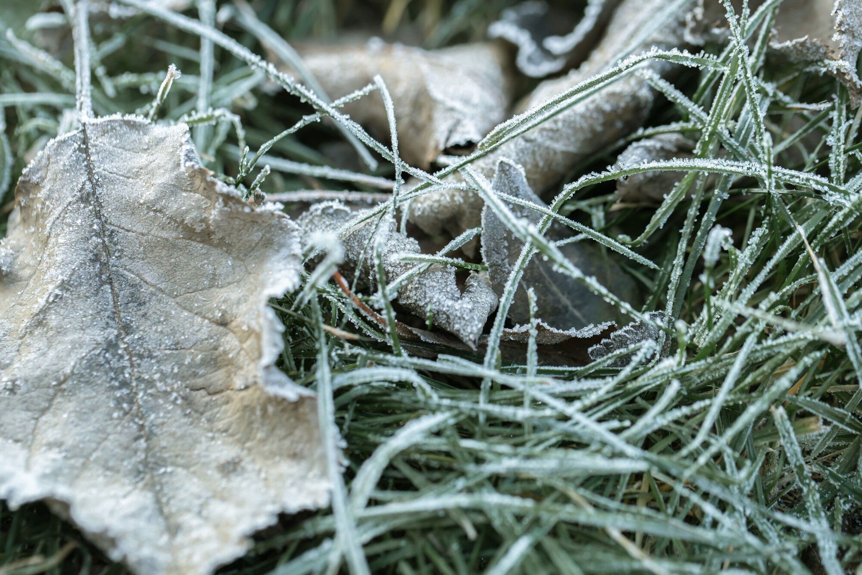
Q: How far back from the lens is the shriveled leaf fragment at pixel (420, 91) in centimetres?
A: 18.0 cm.
